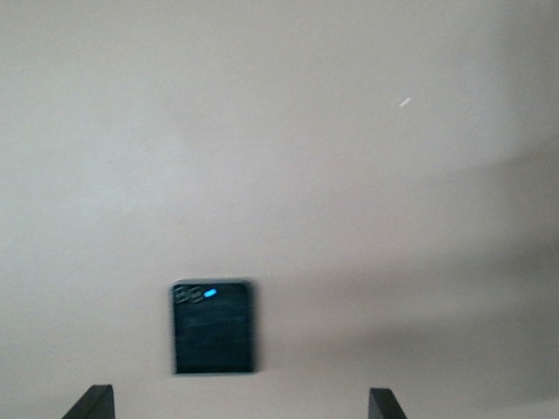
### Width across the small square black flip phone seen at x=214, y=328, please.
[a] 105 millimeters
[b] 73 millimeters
[b]

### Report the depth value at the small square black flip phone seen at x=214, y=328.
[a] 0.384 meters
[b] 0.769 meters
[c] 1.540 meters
[a]

